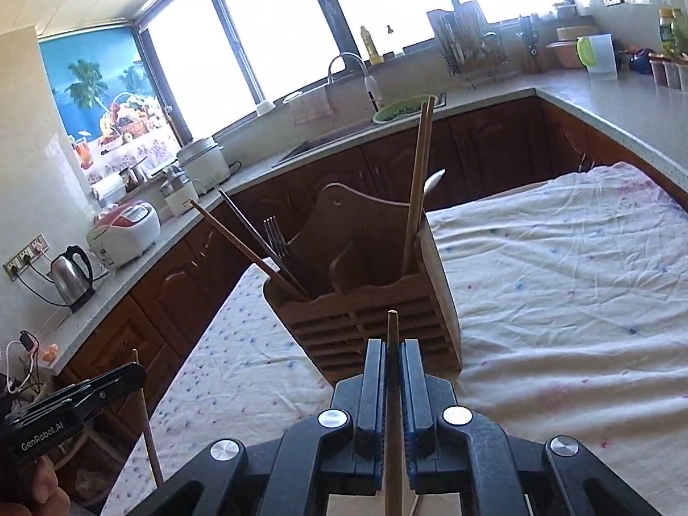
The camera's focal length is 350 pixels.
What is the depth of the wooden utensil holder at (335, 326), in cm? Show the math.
Actual span ≈ 14.3 cm
Opposite edges: (348, 187), (365, 348)
Span in pixels = sqrt((365 - 348)^2 + (348 - 187)^2) = 162 px
Depth = focal length * actual span / span in pixels = 350 * 14.3 / 162 = 30.9 cm
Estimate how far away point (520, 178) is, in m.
1.270
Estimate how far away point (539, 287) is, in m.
0.359
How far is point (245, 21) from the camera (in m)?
1.680
